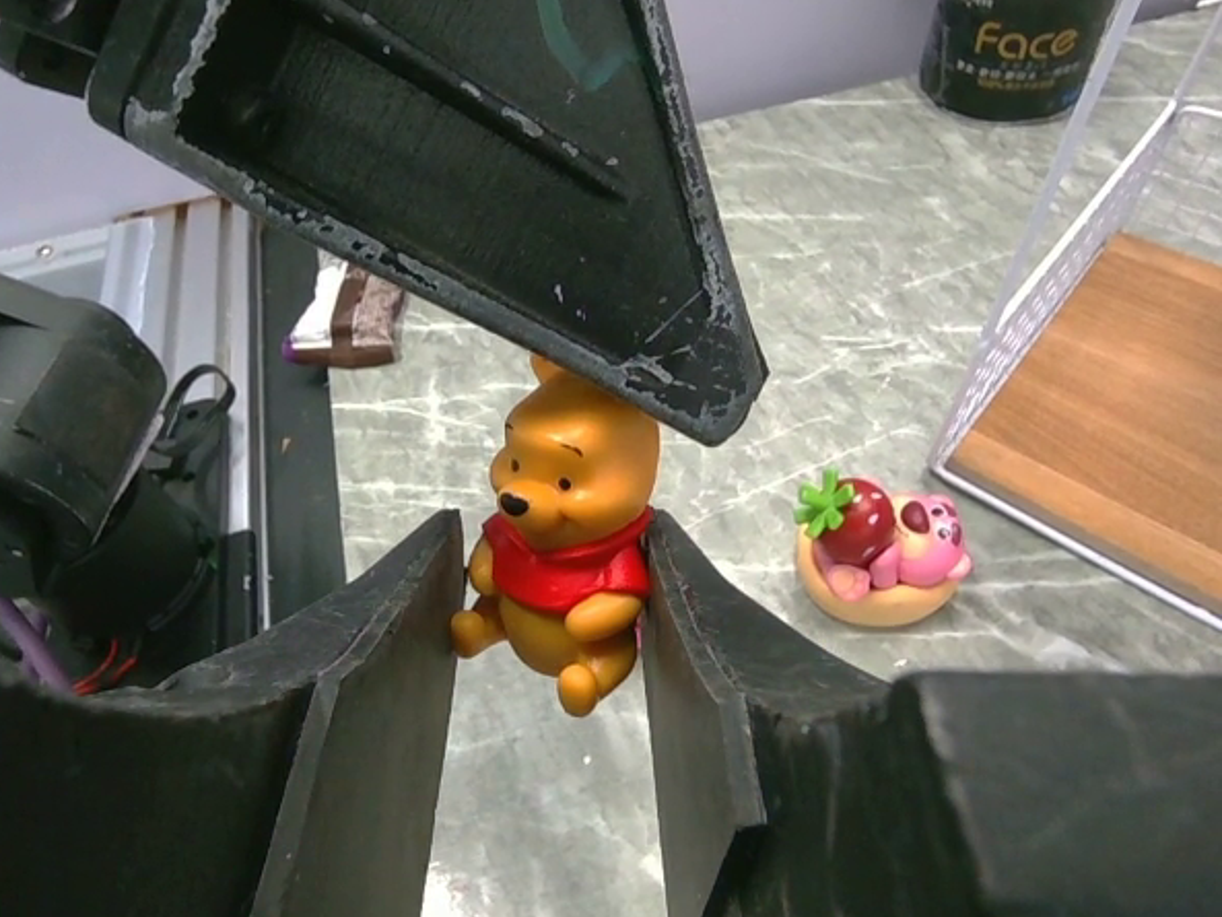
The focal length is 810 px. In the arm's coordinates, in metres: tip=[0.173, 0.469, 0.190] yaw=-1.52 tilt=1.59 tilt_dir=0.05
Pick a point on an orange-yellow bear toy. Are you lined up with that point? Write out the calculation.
Orange-yellow bear toy: at (559, 575)
Where the gripper would land if lowered straight down: (548, 528)
Gap right in the picture ≈ 0.005 m
Gap up in the picture ≈ -0.021 m
Picture right, in the arm's axes = (cos(yaw), sin(yaw)) = (cos(-1.52), sin(-1.52)) = (0.051, -0.999)
Picture up, in the arm's axes = (-sin(yaw), cos(yaw)) = (0.999, 0.051)
Move = gap right × picture right + gap up × picture up = 0.005 × (0.051, -0.999) + (-0.021) × (0.999, 0.051) = (-0.021, -0.006) m
Target = tip + move = (0.173, 0.469) + (-0.021, -0.006) = (0.152, 0.463) m
Length of the move = √((-0.021)² + (-0.006)²) = 0.022 m
Lined up (within 0.02 m)? 0.022 ≥ 0.02, so no
